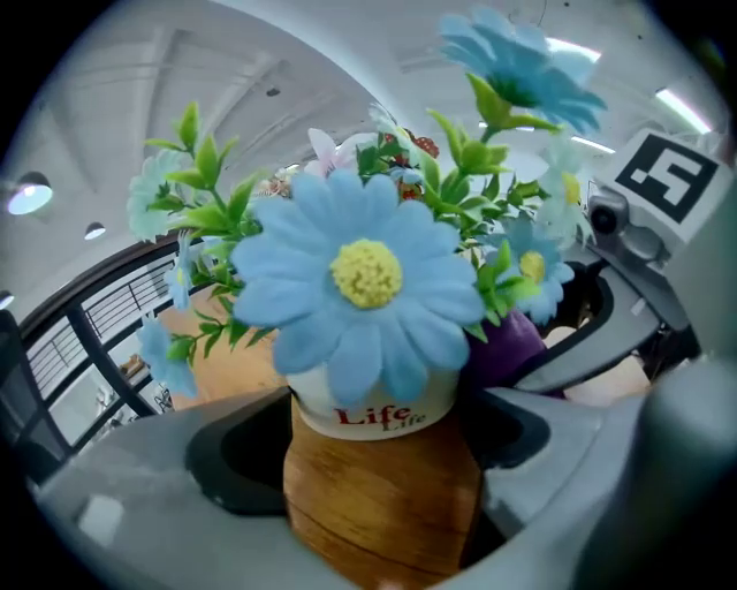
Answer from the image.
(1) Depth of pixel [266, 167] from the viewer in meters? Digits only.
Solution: 4.30
